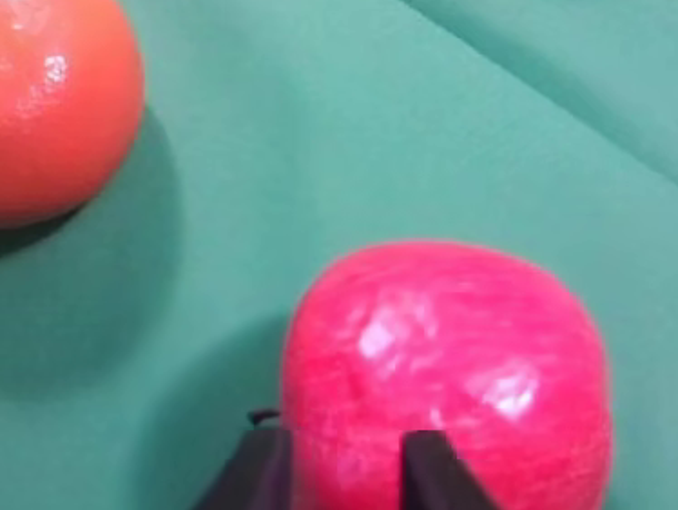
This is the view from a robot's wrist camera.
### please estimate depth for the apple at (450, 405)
16.5 centimetres

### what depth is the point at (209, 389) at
24.1 centimetres

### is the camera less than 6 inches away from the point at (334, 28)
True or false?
False

